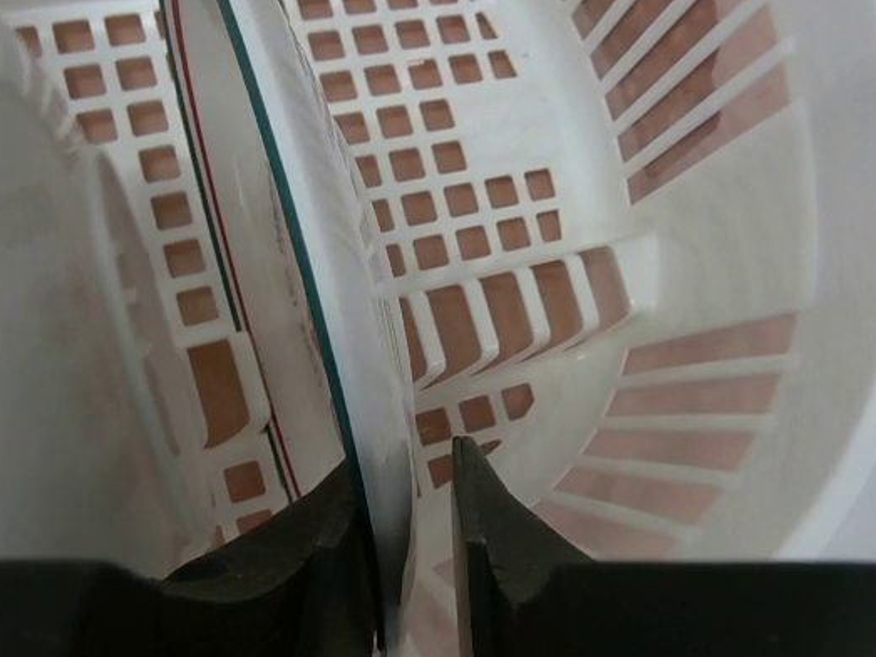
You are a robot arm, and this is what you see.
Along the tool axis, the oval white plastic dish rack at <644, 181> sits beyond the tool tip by 18 cm.
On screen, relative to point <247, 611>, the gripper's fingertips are higher.
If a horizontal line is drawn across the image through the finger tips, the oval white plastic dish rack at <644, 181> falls above it.
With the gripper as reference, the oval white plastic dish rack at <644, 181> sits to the right.
